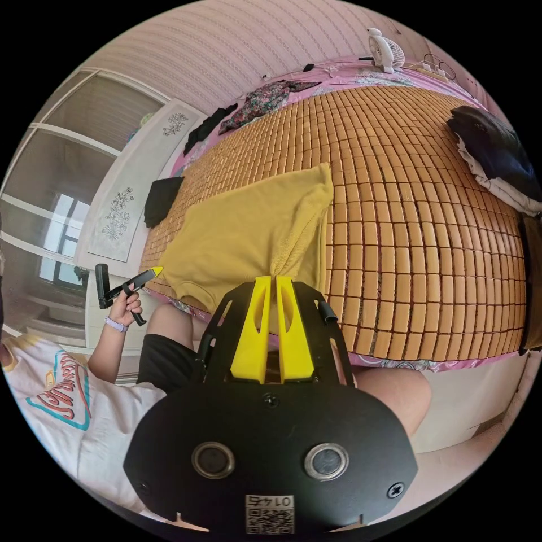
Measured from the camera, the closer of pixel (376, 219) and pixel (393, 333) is pixel (393, 333).
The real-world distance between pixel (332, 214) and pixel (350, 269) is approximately 9.8 centimeters.
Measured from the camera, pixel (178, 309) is 51.7 centimeters away.
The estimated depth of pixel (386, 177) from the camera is 19.6 centimeters.
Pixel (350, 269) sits 21.1 centimeters from the camera.
